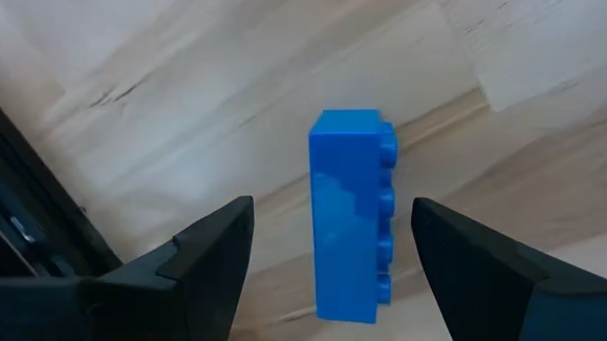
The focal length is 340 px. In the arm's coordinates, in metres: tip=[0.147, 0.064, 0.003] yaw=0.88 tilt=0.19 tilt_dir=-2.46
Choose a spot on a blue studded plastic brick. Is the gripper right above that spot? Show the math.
Blue studded plastic brick: pixel (351, 136)
Going straight down, the gripper lands at: (340, 214)
Gap right in the image ≈ 0.003 m
Gap up in the image ≈ 0.027 m
Image right, in the arm's axes = (cos(yaw), sin(yaw)) = (cos(0.88), sin(0.88)) = (0.637, 0.771)
Image up, in the arm's axes = (-sin(yaw), cos(yaw)) = (-0.771, 0.637)
Move = gap right × image right + gap up × image up = 0.003 × (0.637, 0.771) + 0.027 × (-0.771, 0.637) = (-0.019, 0.020) m
New position = tip + move = (0.147, 0.064) + (-0.019, 0.020) = (0.128, 0.084) m
Length of the move = √((-0.019)² + 0.020²) = 0.028 m
Lined up (within 0.02 m)? 0.028 ≥ 0.02, so no
